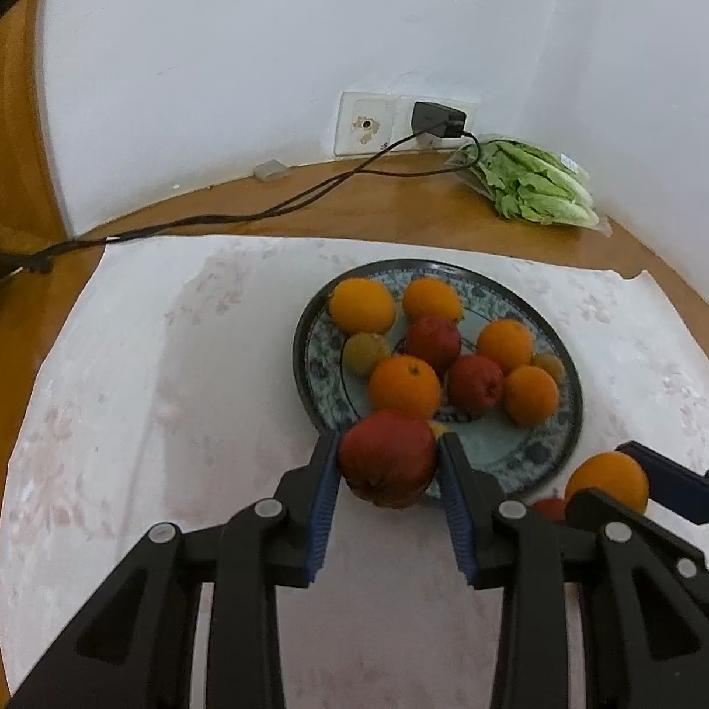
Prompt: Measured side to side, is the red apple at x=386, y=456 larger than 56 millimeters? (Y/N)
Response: N

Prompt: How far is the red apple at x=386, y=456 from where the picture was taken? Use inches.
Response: About 4.0 inches

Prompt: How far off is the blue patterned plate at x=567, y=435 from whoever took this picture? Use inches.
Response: About 7.1 inches

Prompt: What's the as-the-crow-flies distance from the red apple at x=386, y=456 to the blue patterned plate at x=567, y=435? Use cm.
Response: About 13.0 centimeters

